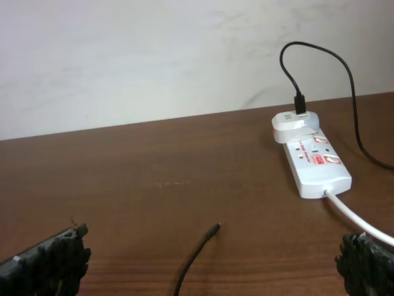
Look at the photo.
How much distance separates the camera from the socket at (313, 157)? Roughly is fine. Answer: Close to 38cm.
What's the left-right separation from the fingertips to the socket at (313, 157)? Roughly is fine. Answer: 13cm to the right, approximately.
